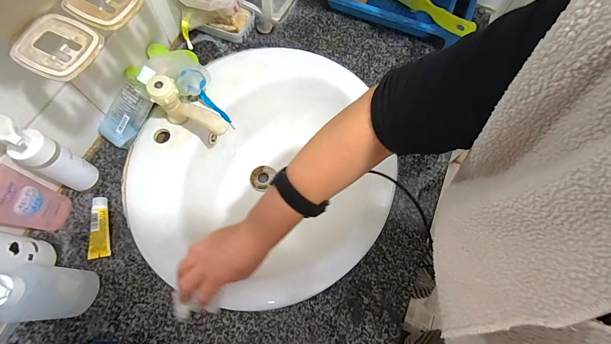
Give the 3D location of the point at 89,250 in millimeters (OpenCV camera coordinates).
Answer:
(-335, 121, 472)

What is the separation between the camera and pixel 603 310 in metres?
0.154

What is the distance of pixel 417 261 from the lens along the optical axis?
0.489 metres

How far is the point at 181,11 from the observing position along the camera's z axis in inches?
24.01

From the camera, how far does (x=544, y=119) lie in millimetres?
193

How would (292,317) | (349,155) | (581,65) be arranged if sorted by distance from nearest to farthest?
(581,65) < (349,155) < (292,317)

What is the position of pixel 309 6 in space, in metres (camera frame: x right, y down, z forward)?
(0.008, -0.377, 0.696)

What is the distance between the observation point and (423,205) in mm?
528

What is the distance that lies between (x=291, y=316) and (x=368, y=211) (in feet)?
0.667

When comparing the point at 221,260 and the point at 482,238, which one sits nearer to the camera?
the point at 482,238

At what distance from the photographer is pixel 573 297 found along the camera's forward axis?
16.2 cm

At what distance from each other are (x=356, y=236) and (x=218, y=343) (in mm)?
261

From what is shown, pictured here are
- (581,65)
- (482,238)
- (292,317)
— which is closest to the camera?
(581,65)

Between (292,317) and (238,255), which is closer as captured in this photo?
(238,255)

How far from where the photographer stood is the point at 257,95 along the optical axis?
0.617 m

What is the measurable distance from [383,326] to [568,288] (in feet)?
1.096

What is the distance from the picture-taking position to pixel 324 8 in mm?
692

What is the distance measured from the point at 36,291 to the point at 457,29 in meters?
0.765

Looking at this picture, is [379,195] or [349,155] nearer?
[349,155]

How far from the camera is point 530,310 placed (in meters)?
0.174

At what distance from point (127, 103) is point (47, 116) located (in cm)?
11.1

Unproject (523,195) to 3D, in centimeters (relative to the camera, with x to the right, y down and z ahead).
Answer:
(13.9, 1.5, 19.4)

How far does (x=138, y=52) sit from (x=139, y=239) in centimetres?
33.4
